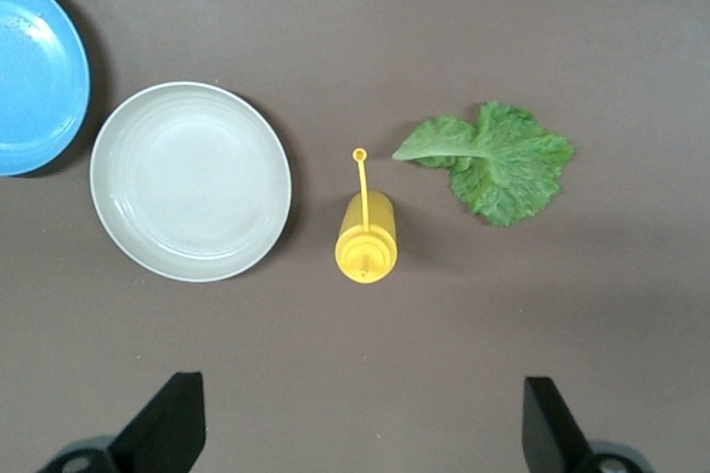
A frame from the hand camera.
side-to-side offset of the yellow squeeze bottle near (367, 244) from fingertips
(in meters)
Left 0.014 meters

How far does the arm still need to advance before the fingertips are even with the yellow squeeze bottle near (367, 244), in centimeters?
24.7 centimeters

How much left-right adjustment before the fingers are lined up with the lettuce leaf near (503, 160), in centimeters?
Right 11.0 centimeters

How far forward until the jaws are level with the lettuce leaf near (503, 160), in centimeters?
37.3 centimeters

